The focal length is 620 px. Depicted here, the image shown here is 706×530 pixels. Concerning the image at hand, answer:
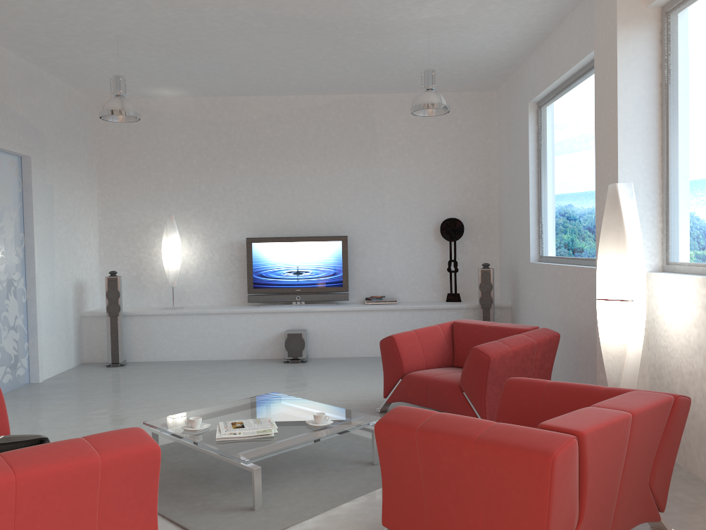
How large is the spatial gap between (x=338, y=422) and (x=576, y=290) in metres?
2.81

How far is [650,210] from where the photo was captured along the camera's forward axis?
4298 mm

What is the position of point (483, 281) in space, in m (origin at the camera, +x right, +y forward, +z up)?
(1.60, 7.67, -0.20)

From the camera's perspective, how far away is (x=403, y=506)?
9.02 ft

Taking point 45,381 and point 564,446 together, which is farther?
point 45,381

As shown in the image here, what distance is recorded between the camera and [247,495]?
356cm

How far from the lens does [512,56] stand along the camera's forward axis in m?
6.97

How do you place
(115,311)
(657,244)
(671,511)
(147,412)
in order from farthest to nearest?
(115,311) → (147,412) → (657,244) → (671,511)

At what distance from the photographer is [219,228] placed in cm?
857

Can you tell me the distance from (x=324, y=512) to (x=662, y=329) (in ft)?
8.21

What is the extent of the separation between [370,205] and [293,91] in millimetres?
1841

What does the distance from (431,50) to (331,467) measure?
15.0 ft

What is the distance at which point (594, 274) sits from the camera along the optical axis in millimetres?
5250

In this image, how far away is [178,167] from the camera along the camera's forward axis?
8548mm

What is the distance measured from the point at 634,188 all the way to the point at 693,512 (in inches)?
82.6

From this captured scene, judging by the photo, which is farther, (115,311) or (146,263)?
(146,263)

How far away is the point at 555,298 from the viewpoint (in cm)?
628

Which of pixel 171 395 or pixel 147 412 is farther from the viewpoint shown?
pixel 171 395

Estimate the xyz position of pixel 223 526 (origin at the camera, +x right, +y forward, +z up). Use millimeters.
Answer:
(-656, 3158, -1327)

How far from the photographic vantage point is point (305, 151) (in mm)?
8547

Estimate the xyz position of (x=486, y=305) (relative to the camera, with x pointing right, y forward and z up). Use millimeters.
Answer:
(1643, 7669, -502)

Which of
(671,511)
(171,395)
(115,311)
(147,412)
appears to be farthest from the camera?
(115,311)

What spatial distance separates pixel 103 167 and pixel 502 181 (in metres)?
5.42
